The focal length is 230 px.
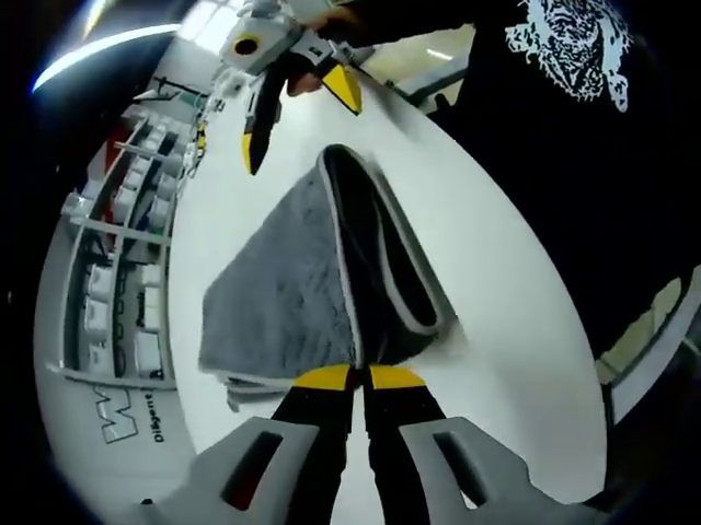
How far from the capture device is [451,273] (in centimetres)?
14.1

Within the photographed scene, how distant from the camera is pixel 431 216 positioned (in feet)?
0.512

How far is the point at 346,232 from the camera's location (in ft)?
0.511

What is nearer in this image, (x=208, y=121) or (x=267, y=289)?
(x=267, y=289)

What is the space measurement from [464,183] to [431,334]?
0.103 metres

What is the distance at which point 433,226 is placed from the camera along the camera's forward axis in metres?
0.154

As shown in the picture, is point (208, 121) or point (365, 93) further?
point (208, 121)

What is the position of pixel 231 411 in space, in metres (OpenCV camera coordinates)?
(-0.215, 0.261, 0.303)

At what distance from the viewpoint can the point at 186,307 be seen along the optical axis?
1.782ft

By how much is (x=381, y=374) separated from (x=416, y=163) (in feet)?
0.501

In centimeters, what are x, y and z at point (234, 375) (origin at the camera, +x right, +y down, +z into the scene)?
(-14.3, 13.5, 22.7)

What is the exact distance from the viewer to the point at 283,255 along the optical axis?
8.22 inches

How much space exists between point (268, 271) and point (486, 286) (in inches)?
7.48

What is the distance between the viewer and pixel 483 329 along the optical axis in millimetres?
122

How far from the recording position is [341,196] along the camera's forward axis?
16.9cm

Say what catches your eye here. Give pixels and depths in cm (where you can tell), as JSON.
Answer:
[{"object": "black printed shirt", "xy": [570, 66]}, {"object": "grey towel", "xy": [290, 290], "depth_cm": 19.3}, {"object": "white table", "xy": [498, 294], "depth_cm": 12.0}]

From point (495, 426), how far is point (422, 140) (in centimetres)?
21.8

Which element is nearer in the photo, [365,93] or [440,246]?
[440,246]
